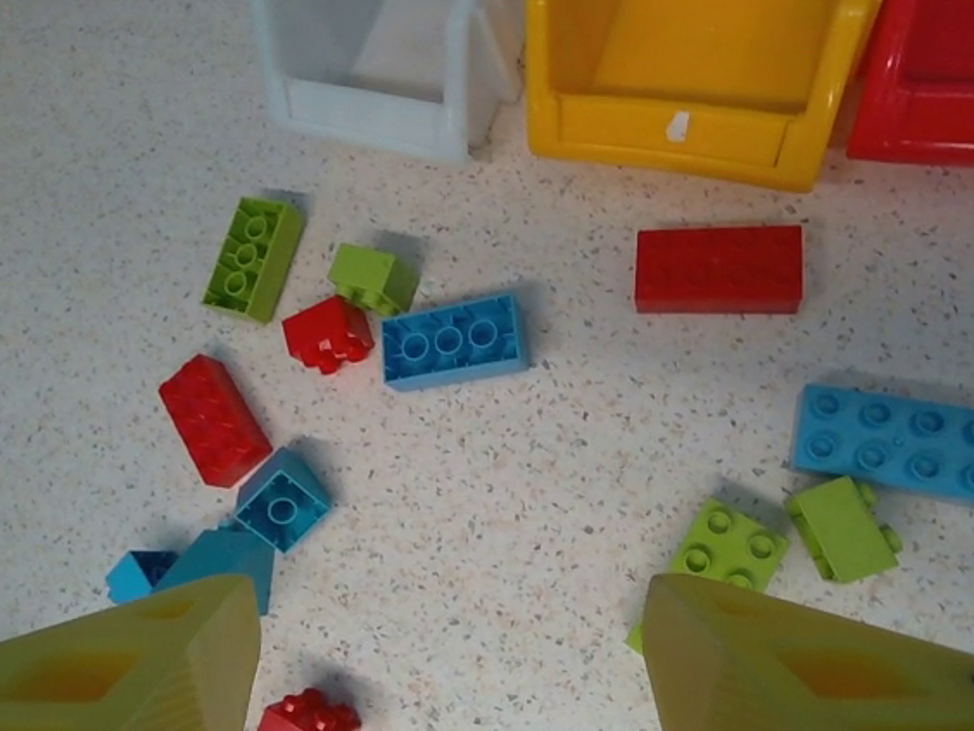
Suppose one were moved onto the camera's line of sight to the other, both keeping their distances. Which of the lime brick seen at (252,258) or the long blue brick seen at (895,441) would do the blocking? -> the long blue brick
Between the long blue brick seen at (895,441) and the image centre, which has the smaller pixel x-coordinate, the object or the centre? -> the centre
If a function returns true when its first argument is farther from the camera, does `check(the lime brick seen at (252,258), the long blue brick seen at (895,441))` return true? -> yes
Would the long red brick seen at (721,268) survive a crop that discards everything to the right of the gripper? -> no
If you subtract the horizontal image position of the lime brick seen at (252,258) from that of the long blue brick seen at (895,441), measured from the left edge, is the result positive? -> yes
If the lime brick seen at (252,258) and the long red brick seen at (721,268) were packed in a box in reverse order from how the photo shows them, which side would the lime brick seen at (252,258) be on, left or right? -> right
